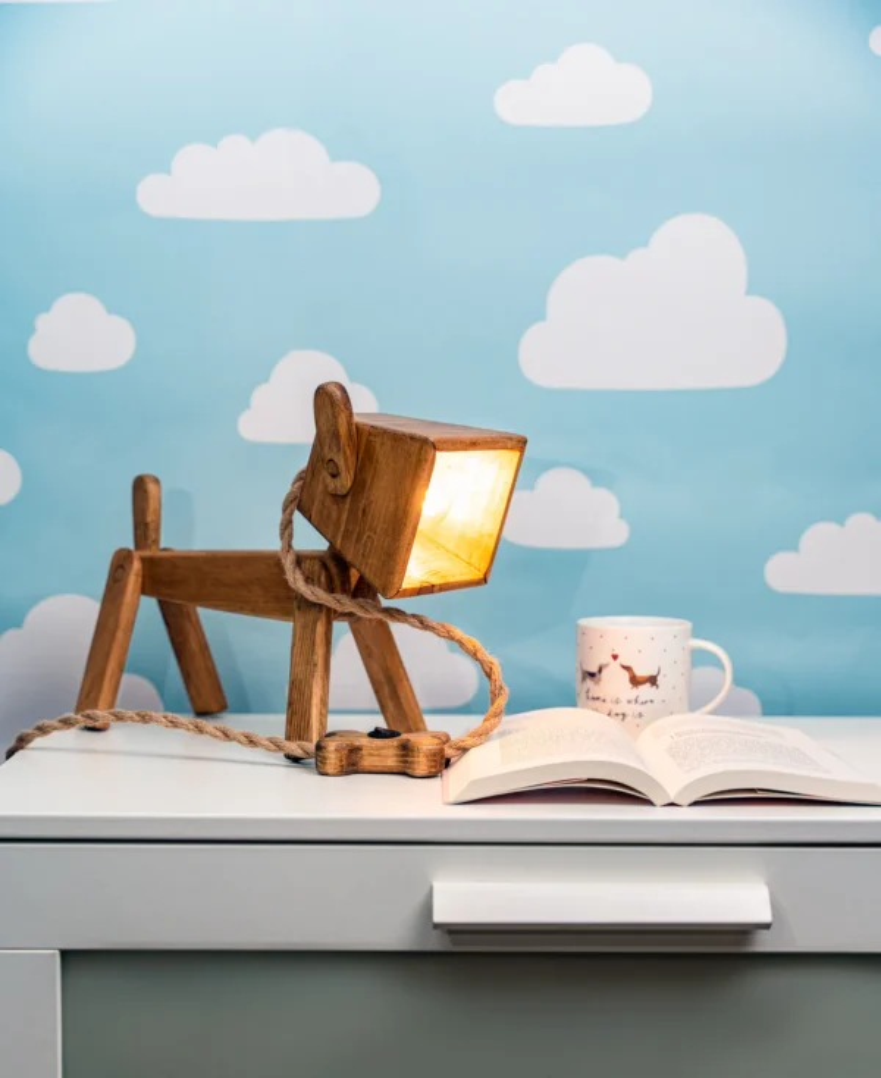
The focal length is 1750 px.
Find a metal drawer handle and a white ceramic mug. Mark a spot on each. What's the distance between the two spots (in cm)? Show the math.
Metal drawer handle: at (602, 906), depth ≈ 109.3 cm
White ceramic mug: at (640, 667), depth ≈ 130.3 cm
Difference across the image ≈ 14.3 cm
Depth difference = 130.3 − 109.3 = 21.0 cm
Straight-line distance = √(difference across the image² + depth difference²) = √(14.3² + 21.0²) = 25.4 cm
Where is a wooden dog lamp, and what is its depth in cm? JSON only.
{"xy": [372, 550], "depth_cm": 122.1}
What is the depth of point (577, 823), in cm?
110.6
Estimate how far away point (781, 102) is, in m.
1.48
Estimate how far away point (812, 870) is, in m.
1.11
